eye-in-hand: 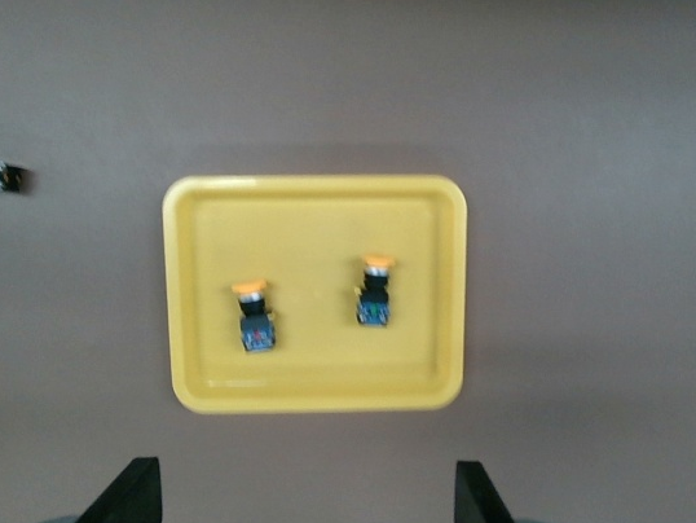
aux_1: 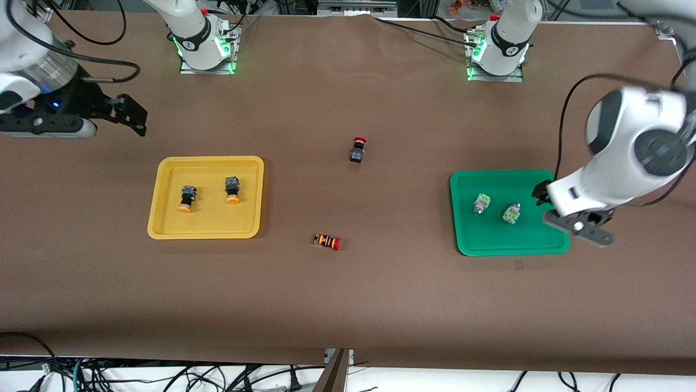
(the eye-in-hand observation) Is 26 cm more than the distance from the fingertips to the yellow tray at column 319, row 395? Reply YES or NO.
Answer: NO
